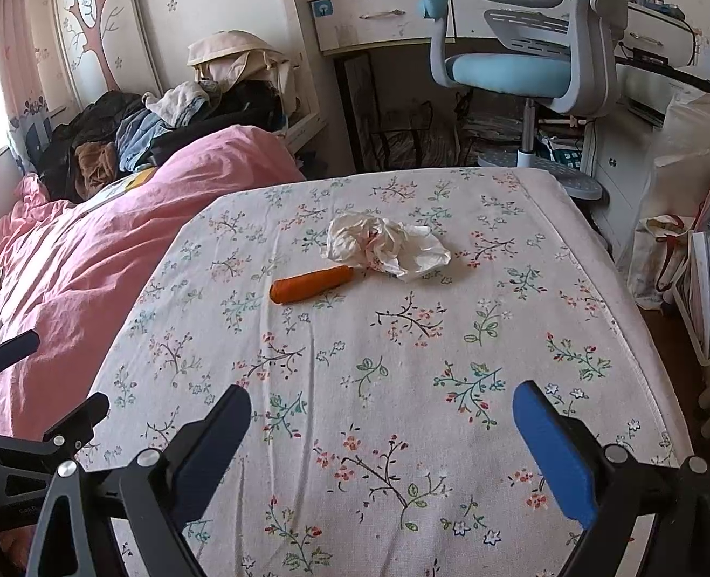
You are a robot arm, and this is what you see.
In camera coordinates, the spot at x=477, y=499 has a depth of 14.1 centimetres.
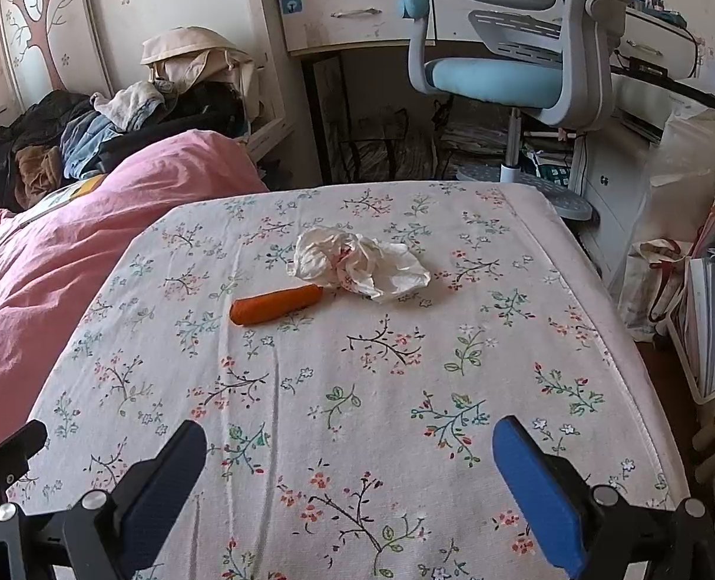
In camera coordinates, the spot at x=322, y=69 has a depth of 107.4 centimetres.
